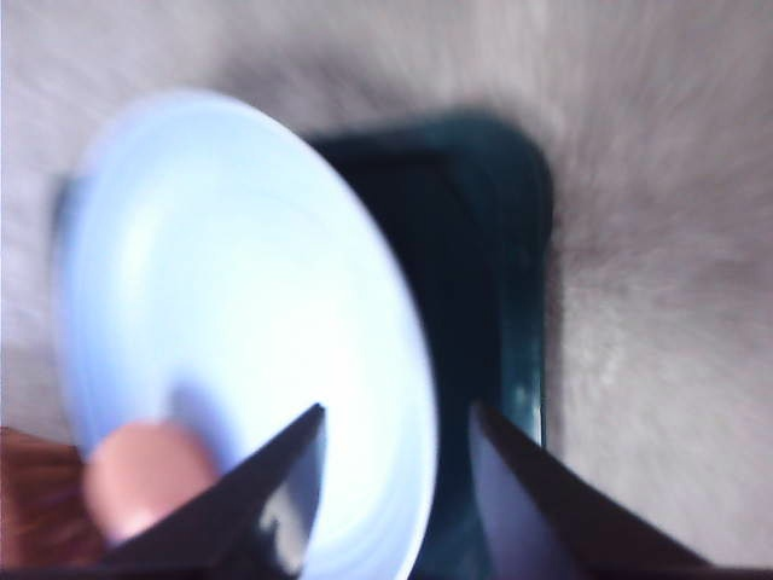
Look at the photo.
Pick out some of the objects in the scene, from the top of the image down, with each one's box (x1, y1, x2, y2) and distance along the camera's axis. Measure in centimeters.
white plate: [57, 93, 437, 579]; 22.2 cm
dark green tray: [312, 112, 552, 579]; 16.3 cm

